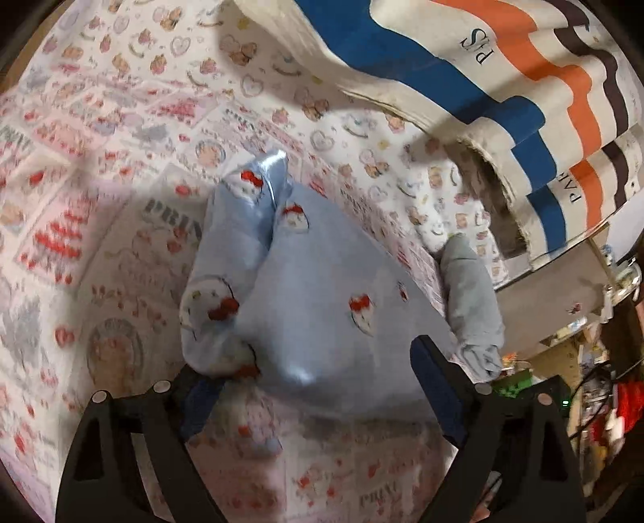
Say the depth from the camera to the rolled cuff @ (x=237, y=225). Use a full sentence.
Along the camera's viewing axis, the rolled cuff @ (x=237, y=225) is 11.0 centimetres out.
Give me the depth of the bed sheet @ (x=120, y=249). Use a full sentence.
From the viewpoint of this photo, the bed sheet @ (x=120, y=249) is 9.3 centimetres away.
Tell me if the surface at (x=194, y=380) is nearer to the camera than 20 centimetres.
Yes.
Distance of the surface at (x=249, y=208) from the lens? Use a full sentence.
The surface at (x=249, y=208) is at a depth of 11.9 centimetres.
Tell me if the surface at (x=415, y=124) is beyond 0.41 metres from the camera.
No.
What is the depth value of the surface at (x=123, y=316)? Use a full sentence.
The surface at (x=123, y=316) is at a depth of 8.3 centimetres.
